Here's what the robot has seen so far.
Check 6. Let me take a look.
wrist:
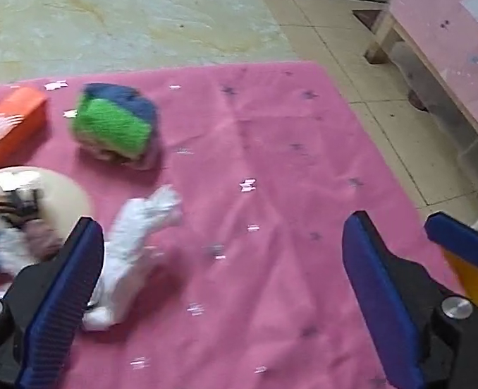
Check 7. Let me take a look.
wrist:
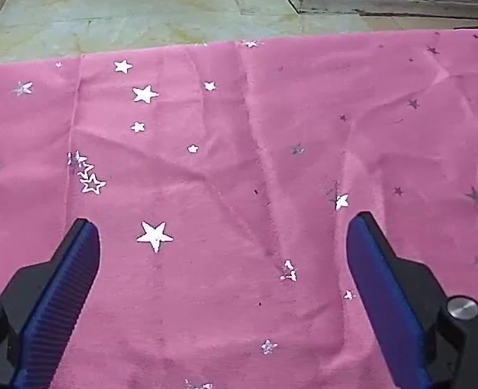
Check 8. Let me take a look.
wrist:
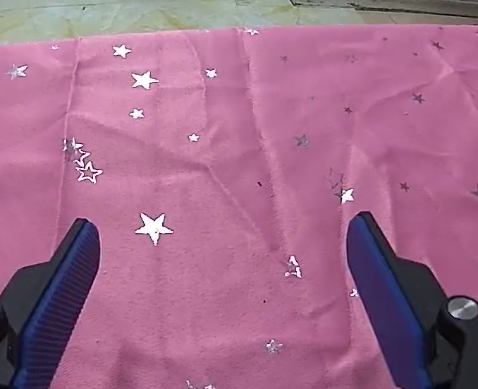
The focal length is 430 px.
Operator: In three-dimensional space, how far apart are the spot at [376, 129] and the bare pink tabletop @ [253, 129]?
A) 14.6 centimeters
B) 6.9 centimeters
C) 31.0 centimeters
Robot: B
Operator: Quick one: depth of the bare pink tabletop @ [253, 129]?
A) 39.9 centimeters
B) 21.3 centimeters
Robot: B
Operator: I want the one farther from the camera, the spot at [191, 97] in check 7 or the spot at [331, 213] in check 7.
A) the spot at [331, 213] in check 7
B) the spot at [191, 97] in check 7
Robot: B
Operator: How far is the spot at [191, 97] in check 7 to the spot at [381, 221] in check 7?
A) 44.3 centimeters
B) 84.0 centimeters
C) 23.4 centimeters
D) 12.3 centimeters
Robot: D
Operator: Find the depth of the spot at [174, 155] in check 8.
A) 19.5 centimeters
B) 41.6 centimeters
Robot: A
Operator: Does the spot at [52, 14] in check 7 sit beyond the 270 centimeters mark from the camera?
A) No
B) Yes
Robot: A
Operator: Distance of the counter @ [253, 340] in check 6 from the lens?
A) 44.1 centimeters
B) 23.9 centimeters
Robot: B
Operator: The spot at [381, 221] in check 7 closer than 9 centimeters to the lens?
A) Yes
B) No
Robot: B
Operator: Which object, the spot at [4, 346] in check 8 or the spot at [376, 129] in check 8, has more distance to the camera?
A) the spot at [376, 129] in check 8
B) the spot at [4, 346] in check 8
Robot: A
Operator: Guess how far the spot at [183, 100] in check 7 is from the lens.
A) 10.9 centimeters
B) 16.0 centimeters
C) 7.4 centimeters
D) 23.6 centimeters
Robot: D
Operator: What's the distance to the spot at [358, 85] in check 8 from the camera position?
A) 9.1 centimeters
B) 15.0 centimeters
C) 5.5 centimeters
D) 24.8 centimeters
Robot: D
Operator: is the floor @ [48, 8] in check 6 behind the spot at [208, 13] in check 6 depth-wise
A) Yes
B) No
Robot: B
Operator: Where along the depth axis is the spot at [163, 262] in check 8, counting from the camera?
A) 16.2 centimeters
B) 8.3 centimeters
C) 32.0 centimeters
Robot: A
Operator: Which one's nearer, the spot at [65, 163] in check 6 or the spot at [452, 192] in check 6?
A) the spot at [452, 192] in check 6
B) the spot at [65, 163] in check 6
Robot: B
